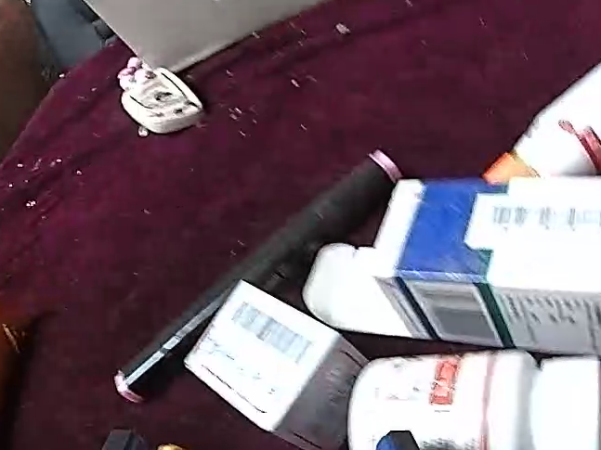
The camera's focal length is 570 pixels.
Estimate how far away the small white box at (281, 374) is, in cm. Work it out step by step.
Physical size ≈ 3.4 cm
Endpoints: (250, 421), (317, 321)
Size in pixels = √((317 - 250)² + (421 - 321)²) = 120 px
Distance from the camera = focal length × physical size / size in pixels = 570 × 3.4 / 120 = 16.1 cm
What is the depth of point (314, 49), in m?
0.323
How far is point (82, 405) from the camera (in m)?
0.270
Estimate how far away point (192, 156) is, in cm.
33.9
